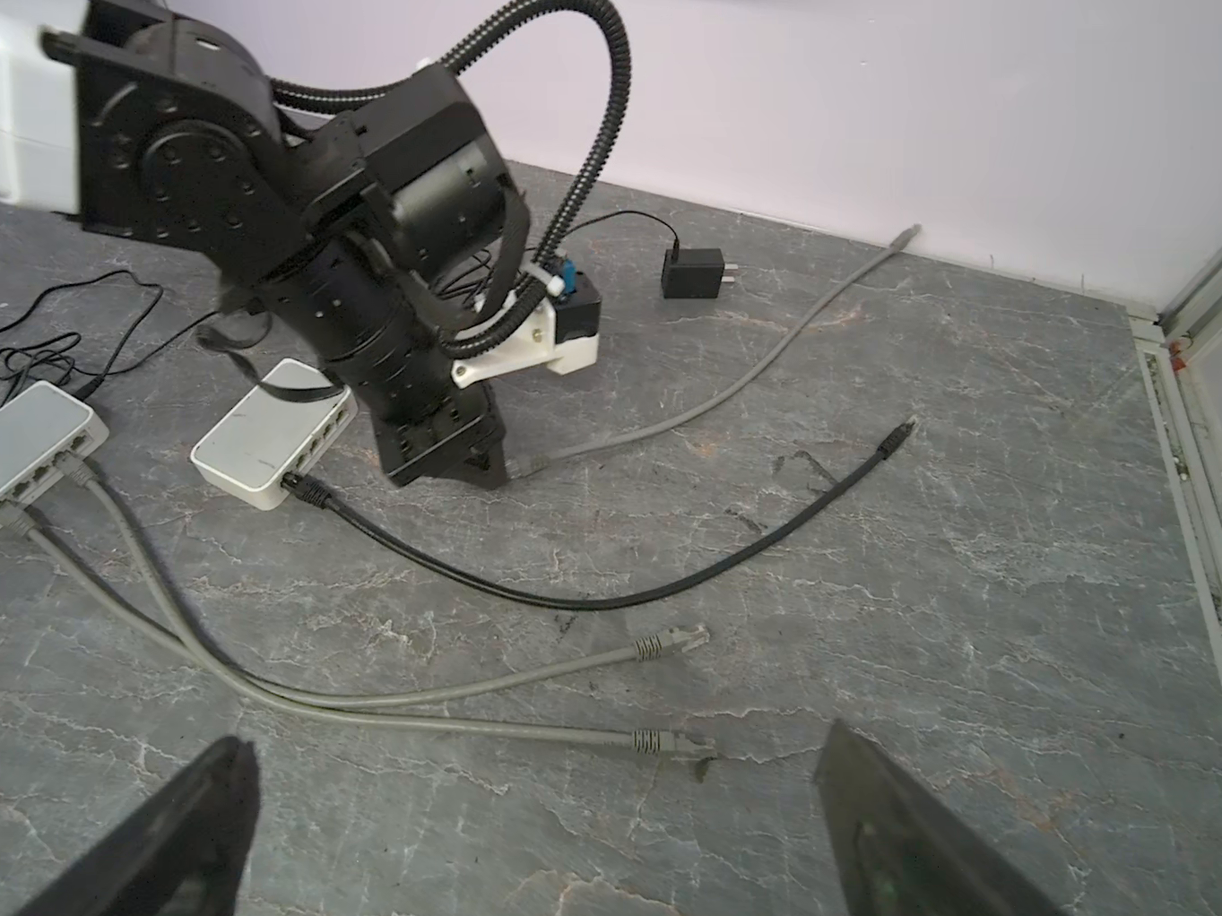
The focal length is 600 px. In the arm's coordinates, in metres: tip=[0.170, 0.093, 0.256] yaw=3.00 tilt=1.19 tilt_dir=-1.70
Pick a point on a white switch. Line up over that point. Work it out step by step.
White switch: at (272, 449)
Spot straight below the gripper: (546, 915)
Error right in the picture ≈ -0.186 m
Error up in the picture ≈ 0.243 m
Picture right, in the arm's axes = (cos(yaw), sin(yaw)) = (cos(3.00), sin(3.00)) = (-0.990, 0.141)
Picture up, in the arm's axes = (-sin(yaw), cos(yaw)) = (-0.141, -0.990)
Move = error right · picture right + error up · picture up = -0.186 · (-0.990, 0.141) + 0.243 · (-0.141, -0.990) = (0.150, -0.267) m
Target = tip + move = (0.170, 0.093) + (0.150, -0.267) = (0.320, -0.174) m
Length of the move = √(0.150² + (-0.267)²) = 0.306 m
Lined up before the move (within 0.02 m)? 0.306 ≥ 0.02, so no
